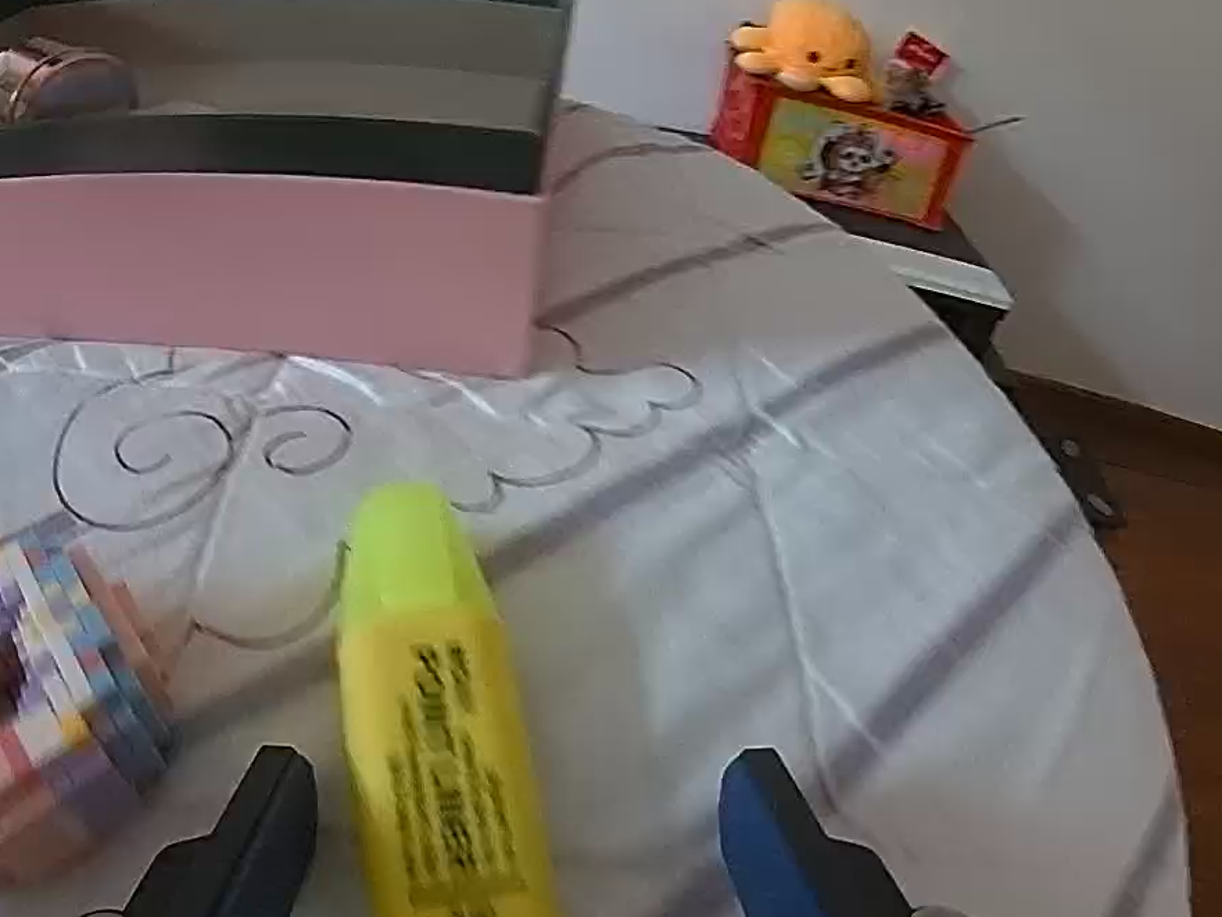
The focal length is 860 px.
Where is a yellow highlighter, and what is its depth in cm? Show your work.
Position in the image: (455, 851)
Edge pixels: (358, 822), (537, 791)
Size in pixels = √((537 − 358)² + (822 − 791)²) = 182 px
Actual size ≈ 2.4 cm
Distance = focal length × actual size / size in pixels = 860 × 2.4 / 182 = 11.3 cm
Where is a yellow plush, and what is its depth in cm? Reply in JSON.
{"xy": [809, 43], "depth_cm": 90.6}
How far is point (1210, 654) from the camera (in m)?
1.133
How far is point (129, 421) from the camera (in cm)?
17.5
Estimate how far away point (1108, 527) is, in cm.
130.3
